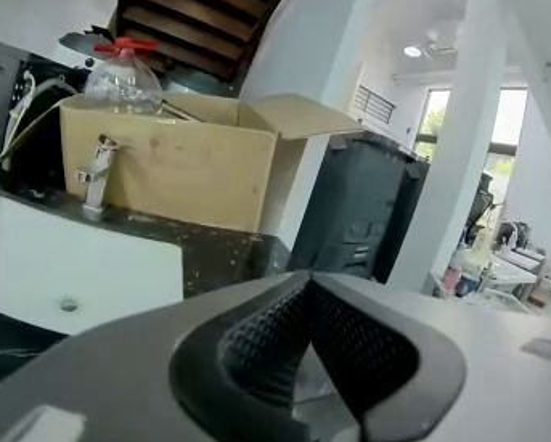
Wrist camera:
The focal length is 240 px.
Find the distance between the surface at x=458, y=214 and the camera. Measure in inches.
43.4 inches
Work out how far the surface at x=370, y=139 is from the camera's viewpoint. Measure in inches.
39.6 inches
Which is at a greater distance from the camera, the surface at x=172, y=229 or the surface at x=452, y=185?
the surface at x=452, y=185
